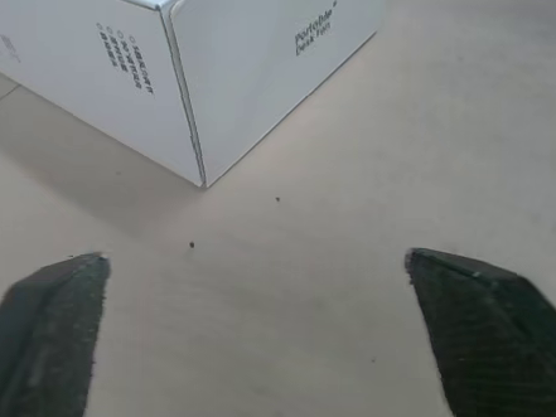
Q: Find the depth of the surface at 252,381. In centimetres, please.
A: ~15.4cm
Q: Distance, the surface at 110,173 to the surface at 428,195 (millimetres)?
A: ~140mm
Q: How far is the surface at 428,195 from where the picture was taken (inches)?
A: ~8.0in
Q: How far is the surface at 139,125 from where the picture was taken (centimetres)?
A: ~21.0cm
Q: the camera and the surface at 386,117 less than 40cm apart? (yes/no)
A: Yes
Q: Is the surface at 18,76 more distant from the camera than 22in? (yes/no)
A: No
